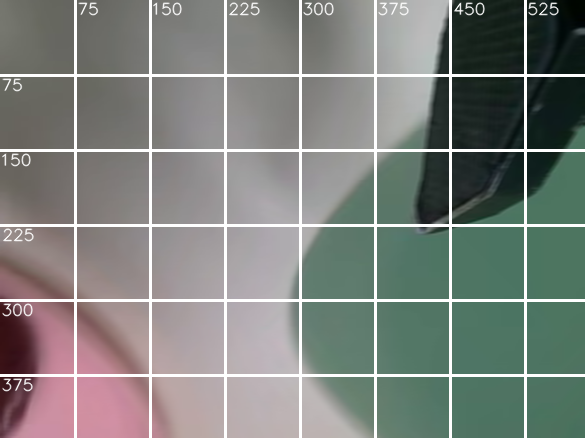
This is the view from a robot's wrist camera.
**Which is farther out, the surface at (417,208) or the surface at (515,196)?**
The surface at (417,208)

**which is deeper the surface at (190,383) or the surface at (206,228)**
The surface at (190,383)

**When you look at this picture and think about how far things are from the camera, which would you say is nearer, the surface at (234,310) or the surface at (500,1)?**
The surface at (500,1)

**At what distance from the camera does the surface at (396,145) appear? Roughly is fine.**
About 0.16 m

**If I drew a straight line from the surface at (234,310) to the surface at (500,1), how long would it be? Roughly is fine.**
About 0.14 m

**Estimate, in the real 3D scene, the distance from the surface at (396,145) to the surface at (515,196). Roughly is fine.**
About 0.09 m

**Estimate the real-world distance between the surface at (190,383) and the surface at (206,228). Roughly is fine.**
About 0.06 m

